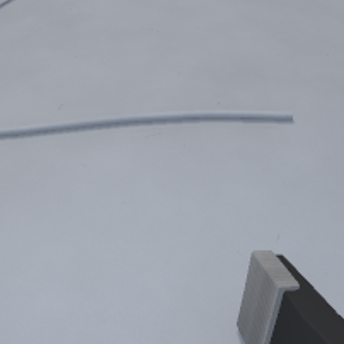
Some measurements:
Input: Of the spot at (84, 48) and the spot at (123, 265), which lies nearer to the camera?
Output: the spot at (123, 265)
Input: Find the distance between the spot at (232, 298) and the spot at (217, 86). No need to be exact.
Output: approximately 11 centimetres
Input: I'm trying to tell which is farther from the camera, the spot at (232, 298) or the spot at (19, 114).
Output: the spot at (19, 114)
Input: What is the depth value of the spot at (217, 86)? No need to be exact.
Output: approximately 21 centimetres
